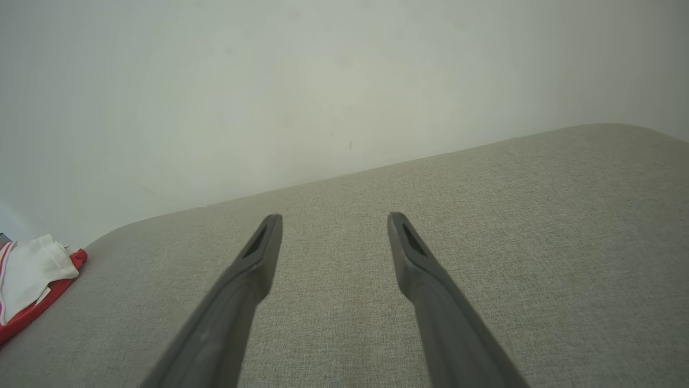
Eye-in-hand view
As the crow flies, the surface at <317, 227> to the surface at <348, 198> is 6.7 cm.
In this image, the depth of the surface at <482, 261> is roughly 21.4 cm.
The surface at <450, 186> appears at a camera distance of 31.7 cm.
